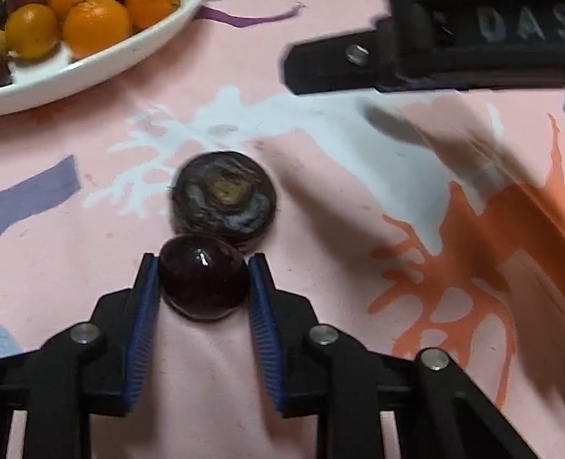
Q1. Compared to the point at x=325, y=353, how much farther from the lens is the point at x=160, y=419? Answer in a sentence.
A1. The point at x=160, y=419 is more remote from the camera than the point at x=325, y=353 by 2.6 cm.

Q2. Compared to the point at x=454, y=250, how much farther from the lens is the point at x=448, y=94? Answer in a sentence.
A2. The point at x=448, y=94 is more remote from the camera than the point at x=454, y=250 by 6.1 cm.

Q3. At what distance from the camera does the point at x=19, y=58 appear? Answer in a sentence.
A3. From the viewpoint of this photo, the point at x=19, y=58 is 17.9 cm away.

